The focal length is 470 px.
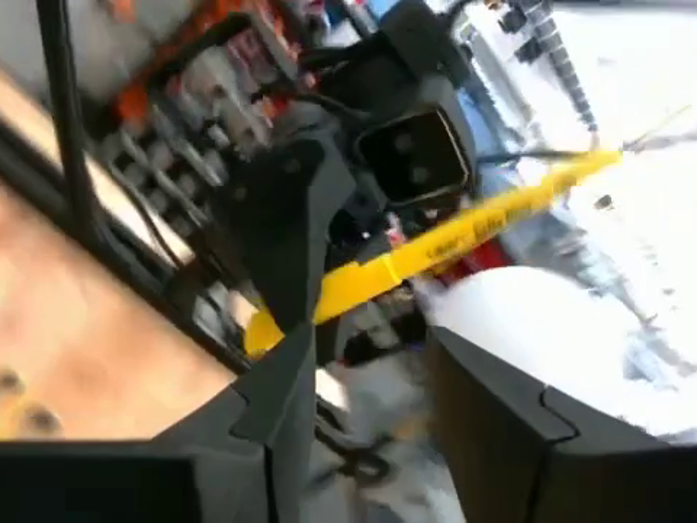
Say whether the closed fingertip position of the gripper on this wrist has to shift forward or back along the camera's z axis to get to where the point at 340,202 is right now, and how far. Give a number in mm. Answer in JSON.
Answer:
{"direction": "forward", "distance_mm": 80}

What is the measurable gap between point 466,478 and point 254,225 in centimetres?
12.6

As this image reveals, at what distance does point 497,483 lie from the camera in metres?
0.072

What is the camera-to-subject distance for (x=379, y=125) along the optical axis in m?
0.219

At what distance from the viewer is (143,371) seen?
46.7 cm

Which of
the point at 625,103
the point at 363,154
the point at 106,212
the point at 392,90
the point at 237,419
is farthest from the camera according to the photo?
the point at 625,103

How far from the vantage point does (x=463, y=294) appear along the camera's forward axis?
482 millimetres

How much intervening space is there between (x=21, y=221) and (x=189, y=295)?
19.4 centimetres

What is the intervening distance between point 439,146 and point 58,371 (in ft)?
1.196

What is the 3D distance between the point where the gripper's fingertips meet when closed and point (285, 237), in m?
0.073

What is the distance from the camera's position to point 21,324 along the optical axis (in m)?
0.380

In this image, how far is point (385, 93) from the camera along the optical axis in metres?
0.262

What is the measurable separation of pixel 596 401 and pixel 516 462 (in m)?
0.441

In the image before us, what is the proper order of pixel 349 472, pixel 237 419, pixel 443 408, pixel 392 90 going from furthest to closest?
pixel 349 472
pixel 392 90
pixel 443 408
pixel 237 419

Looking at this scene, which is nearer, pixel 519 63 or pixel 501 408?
pixel 501 408

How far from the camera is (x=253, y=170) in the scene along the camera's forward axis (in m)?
0.189

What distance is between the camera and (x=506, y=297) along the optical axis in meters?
0.459

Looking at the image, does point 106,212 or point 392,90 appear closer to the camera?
point 392,90

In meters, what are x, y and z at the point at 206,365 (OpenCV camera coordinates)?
(-0.174, 0.127, 0.563)

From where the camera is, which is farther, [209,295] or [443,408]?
[209,295]

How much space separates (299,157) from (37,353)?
0.331 meters

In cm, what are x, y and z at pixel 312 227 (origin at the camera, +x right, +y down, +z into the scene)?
(-1.3, -1.2, 17.0)

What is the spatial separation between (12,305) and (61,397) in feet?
0.301

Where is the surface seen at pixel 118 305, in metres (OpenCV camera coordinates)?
(-0.251, 0.048, 0.495)

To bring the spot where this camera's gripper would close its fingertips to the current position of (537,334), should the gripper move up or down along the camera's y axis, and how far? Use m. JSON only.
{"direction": "down", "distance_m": 0.049}

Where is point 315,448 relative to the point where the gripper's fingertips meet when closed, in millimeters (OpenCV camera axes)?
(-47, 219, 485)

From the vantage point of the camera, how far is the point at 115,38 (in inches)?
94.99
